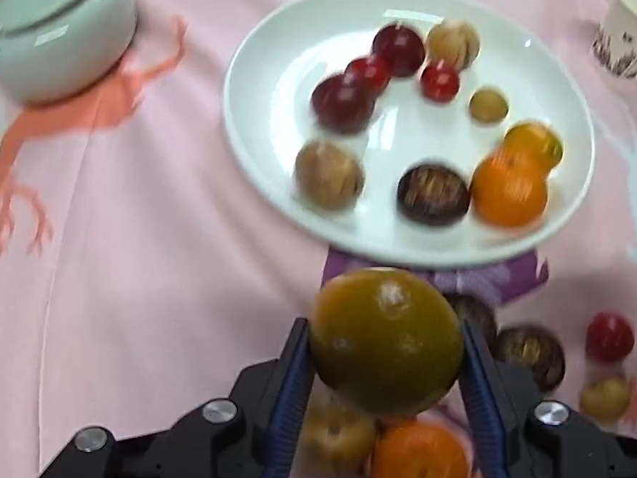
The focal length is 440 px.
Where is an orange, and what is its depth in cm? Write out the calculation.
Pixel: (509, 183)
Edges: (472, 179), (547, 198)
Apparent span = √((547 - 472)² + (198 - 179)²) = 77 px
Physical span ≈ 4.6 cm
Distance = focal length · physical span / apparent span = 440 · 4.6 / 77 = 26.3 cm
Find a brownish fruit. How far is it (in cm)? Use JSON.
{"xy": [385, 338], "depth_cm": 9.8}
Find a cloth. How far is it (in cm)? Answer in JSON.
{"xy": [78, 263], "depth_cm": 21.8}
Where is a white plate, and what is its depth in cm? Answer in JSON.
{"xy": [309, 39], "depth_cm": 31.8}
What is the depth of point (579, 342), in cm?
24.6
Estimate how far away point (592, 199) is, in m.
0.300
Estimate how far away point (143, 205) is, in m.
0.243
